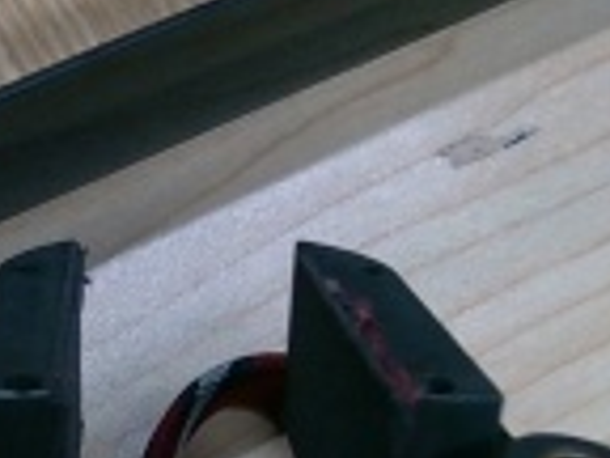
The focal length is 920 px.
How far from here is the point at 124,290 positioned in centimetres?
13.3

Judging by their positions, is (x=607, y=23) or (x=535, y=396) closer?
(x=535, y=396)

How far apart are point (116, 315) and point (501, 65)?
8.4cm

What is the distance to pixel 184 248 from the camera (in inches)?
5.46

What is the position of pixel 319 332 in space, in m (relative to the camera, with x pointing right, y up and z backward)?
(0.001, -0.010, -0.094)

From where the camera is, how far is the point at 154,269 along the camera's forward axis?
135mm

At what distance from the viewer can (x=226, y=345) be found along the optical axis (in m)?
0.133

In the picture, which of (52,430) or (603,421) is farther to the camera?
(603,421)

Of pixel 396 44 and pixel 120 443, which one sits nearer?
pixel 120 443

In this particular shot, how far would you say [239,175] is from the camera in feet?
0.484

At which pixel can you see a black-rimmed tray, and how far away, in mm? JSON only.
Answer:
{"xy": [91, 133], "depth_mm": 127}

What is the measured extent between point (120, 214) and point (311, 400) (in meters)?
0.055

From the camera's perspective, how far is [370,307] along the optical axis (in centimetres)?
9.1

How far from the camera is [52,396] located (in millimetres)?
72

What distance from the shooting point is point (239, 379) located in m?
0.124

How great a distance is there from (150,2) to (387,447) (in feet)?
0.312

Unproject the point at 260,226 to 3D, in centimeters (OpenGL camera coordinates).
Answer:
(-0.7, 0.0, -14.4)
